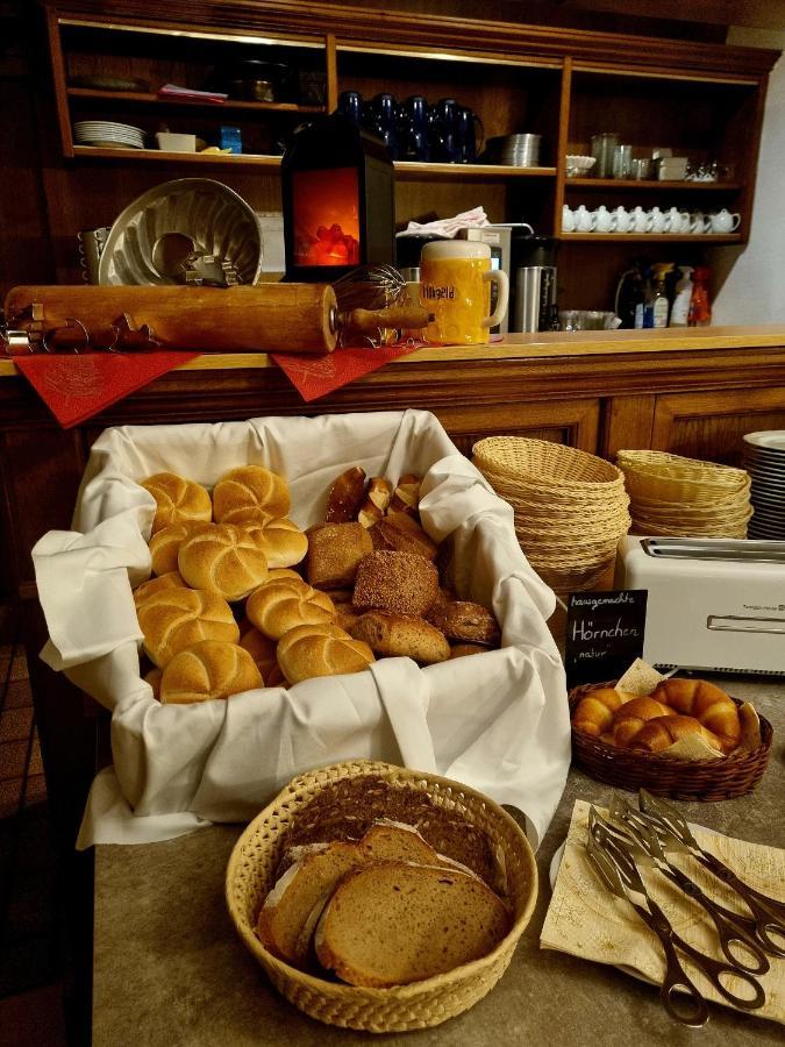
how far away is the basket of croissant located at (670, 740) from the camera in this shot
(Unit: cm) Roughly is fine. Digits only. 93
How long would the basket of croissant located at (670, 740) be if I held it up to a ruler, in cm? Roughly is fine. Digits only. 18
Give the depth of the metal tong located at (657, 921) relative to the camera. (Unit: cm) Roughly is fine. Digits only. 74
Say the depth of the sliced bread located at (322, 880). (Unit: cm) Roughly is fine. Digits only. 73
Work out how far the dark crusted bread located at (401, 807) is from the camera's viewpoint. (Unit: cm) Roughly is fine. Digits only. 80
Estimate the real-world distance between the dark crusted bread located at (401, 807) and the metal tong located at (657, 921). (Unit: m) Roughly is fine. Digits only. 0.21
